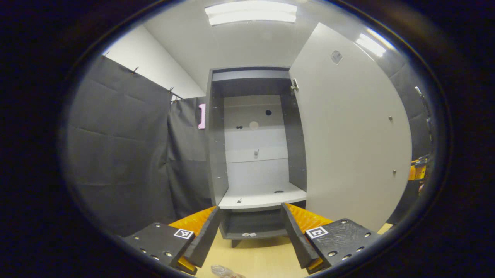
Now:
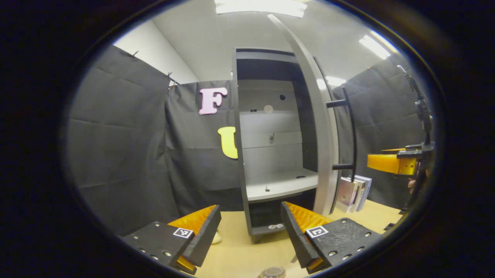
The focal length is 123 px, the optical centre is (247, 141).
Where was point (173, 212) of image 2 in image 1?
[171, 215]
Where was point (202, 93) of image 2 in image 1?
[201, 108]
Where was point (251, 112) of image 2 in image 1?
[236, 129]
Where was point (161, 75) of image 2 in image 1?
[163, 90]
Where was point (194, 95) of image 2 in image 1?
[194, 110]
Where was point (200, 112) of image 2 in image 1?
[199, 126]
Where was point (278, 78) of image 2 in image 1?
[264, 93]
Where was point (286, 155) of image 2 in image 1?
[271, 169]
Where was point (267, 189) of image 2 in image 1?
[239, 200]
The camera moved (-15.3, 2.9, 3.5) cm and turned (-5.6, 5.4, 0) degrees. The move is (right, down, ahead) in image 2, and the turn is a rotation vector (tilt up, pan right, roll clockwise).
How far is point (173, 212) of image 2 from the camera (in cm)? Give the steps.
Same point in image 1: (171, 215)
Lens distortion: too large to triangulate
Estimated depth ≈ 83.2 cm
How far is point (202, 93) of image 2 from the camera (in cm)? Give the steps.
Same point in image 1: (201, 108)
Lens distortion: too large to triangulate
Estimated depth ≈ 107.5 cm
